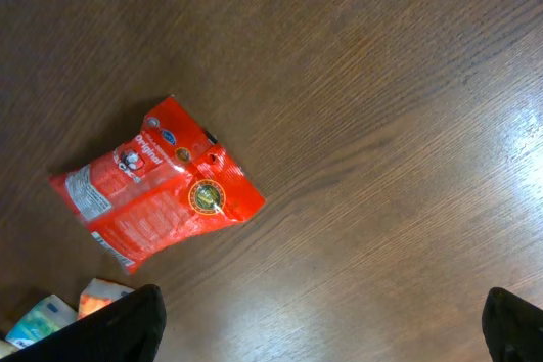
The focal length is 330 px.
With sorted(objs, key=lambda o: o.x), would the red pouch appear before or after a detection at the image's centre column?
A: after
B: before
B
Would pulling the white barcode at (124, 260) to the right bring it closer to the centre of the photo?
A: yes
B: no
A
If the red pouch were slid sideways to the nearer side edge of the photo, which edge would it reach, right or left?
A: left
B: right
A
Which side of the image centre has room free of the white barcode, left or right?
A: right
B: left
A
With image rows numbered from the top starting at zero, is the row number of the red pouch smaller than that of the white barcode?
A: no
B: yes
B
